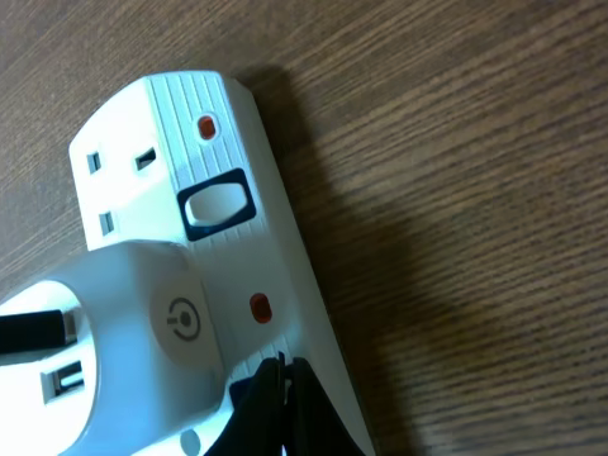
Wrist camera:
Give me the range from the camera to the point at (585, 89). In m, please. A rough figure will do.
0.09
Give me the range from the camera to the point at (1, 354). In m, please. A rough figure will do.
0.07
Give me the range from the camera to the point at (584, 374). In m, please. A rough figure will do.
0.09
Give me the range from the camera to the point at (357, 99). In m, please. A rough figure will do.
0.12
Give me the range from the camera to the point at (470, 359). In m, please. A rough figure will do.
0.10
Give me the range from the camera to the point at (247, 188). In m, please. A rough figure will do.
0.11
